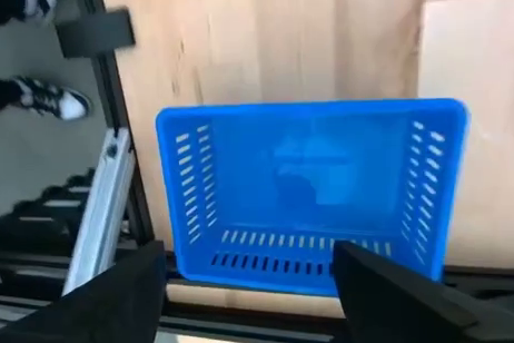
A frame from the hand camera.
In reality, the blue basket is 15 cm wide.
